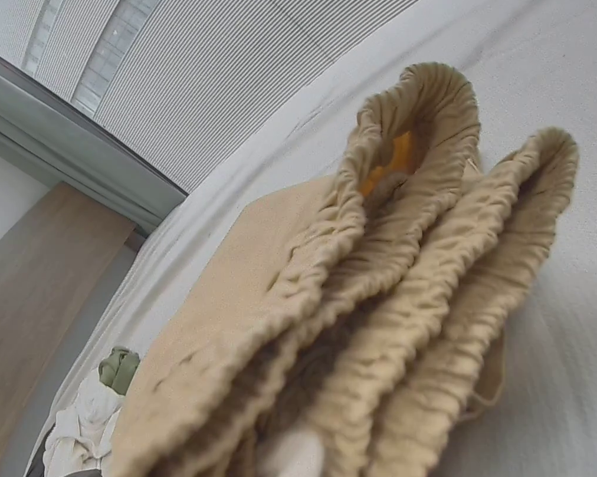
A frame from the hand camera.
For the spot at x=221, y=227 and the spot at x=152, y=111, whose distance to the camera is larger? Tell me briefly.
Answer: the spot at x=152, y=111
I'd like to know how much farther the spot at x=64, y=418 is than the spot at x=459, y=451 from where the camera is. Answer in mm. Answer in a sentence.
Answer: The gap is 187 mm.
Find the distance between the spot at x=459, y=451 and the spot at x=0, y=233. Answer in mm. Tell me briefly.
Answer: roughly 1357 mm
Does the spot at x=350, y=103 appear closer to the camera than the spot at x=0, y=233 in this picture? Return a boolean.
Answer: True
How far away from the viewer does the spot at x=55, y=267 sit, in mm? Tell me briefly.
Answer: 866 mm from the camera.
